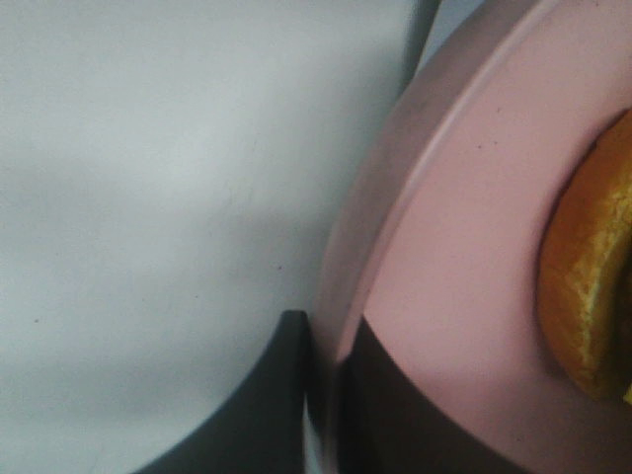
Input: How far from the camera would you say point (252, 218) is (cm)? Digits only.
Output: 21.1
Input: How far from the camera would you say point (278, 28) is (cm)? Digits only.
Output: 19.6
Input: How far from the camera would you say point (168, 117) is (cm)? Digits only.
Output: 18.2
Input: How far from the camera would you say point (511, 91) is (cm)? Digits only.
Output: 12.1
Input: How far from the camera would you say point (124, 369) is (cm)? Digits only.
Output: 19.9
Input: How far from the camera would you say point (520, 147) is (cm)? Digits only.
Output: 13.3
